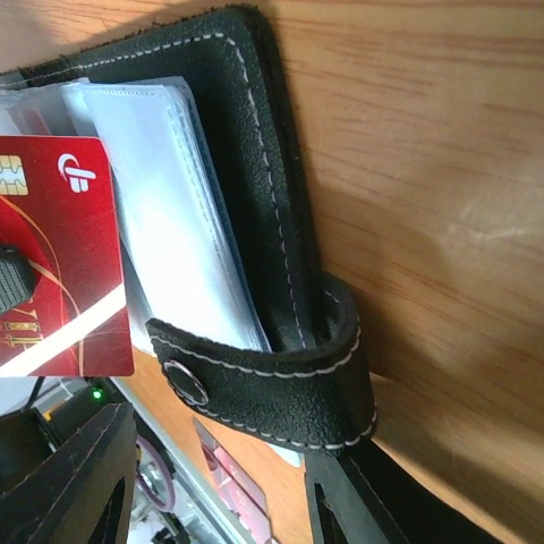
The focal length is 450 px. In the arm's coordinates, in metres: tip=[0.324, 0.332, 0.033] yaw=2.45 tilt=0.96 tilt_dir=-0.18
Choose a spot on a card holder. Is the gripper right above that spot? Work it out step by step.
Card holder: at (302, 397)
Where the gripper would land: (291, 370)
Offset right in the picture: about 0.014 m
Offset up in the picture: about 0.036 m (as if seen from straight overhead; perspective puts the point's pixel below the landing spot)
Picture right, in the arm's axes = (cos(yaw), sin(yaw)) = (cos(2.45), sin(2.45)) = (-0.770, 0.638)
Picture up, in the arm's axes = (-sin(yaw), cos(yaw)) = (-0.638, -0.770)
Move = offset right * picture right + offset up * picture up = 0.014 * (-0.770, 0.638) + 0.036 * (-0.638, -0.770) = (-0.034, -0.019) m
Target = tip + move = (0.324, 0.332) + (-0.034, -0.019) = (0.290, 0.313) m
Distance to move = sqrt((-0.034)^2 + (-0.019)^2) = 0.039 m
Lined up (within 0.02 m)? 0.039 >= 0.02, so no
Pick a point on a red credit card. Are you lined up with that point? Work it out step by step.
Red credit card: at (34, 193)
Where the gripper would land: (291, 370)
Offset right in the picture: about -0.074 m
Offset up in the picture: about 0.018 m
Picture right, in the arm's axes = (cos(yaw), sin(yaw)) = (cos(2.45), sin(2.45)) = (-0.770, 0.638)
Picture up, in the arm's axes = (-sin(yaw), cos(yaw)) = (-0.638, -0.770)
Move = offset right * picture right + offset up * picture up = -0.074 * (-0.770, 0.638) + 0.018 * (-0.638, -0.770) = (0.045, -0.061) m
Target = tip + move = (0.324, 0.332) + (0.045, -0.061) = (0.369, 0.271) m
Distance to move = sqrt(0.045^2 + (-0.061)^2) = 0.076 m
Lined up (within 0.02 m)? 0.076 >= 0.02, so no
